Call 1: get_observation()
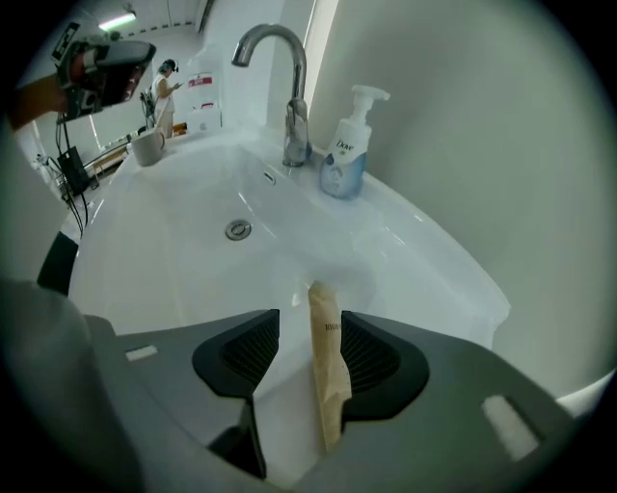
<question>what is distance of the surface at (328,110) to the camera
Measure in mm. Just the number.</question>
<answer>381</answer>
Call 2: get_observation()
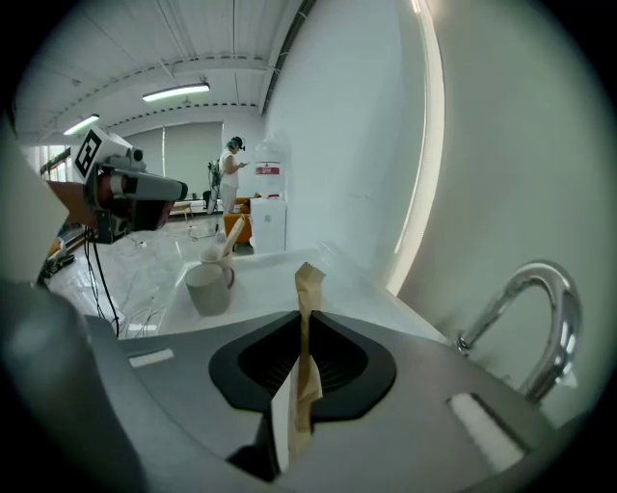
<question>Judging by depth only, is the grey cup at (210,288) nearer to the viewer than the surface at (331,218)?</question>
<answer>yep</answer>
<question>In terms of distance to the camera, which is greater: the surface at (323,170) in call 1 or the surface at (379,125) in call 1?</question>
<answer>surface at (379,125) in call 1</answer>
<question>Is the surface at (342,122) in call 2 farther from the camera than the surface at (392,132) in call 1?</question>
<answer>yep</answer>
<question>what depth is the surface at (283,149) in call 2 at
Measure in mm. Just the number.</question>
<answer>1051</answer>
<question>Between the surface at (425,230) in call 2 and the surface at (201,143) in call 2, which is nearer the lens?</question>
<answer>surface at (425,230) in call 2</answer>
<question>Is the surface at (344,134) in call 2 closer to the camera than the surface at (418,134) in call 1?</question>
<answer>nope</answer>
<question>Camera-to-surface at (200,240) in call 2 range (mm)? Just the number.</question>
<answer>2284</answer>
